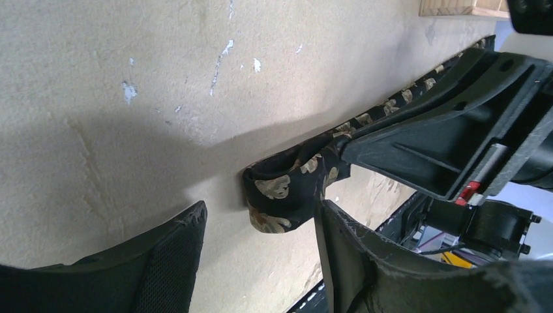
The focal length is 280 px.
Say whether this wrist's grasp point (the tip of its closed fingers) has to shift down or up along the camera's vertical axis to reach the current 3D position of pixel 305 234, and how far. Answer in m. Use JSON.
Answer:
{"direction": "down", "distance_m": 0.043}

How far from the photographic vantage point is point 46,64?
0.095m

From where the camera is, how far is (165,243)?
9.3 cm

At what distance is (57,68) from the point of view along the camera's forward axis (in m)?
0.098

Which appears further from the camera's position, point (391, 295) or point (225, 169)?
point (225, 169)

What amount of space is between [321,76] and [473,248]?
1.313 feet

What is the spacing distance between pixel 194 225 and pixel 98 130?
56 mm

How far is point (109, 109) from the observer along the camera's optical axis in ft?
0.370

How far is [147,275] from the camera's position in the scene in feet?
0.267

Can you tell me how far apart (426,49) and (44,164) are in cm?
37.3

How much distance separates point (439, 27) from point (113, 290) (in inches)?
16.26

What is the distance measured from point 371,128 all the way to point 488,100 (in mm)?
71

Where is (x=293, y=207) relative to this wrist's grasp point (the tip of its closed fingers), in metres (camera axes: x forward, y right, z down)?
(0.013, 0.015, 0.003)

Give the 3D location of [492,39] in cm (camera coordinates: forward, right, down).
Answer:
(52.6, 40.1, -22.7)

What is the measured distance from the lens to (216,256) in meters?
0.180

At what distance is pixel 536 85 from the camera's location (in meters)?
0.160

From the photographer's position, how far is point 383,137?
0.623 feet

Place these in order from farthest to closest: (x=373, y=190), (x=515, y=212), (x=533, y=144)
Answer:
1. (x=515, y=212)
2. (x=373, y=190)
3. (x=533, y=144)

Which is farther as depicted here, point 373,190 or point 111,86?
point 373,190

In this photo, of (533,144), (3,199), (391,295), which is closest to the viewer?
(391,295)

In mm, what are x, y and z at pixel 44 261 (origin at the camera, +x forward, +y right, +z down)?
(112, -95, 41)

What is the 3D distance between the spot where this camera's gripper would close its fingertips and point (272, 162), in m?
0.041

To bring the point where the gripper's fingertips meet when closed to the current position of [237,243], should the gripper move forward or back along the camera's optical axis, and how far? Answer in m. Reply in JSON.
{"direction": "forward", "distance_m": 0.043}

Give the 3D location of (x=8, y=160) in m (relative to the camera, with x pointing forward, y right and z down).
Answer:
(0.095, -0.094, 0.001)

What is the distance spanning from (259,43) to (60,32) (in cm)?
9.2

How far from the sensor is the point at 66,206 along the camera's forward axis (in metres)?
0.112

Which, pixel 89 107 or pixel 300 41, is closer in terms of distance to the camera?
pixel 89 107
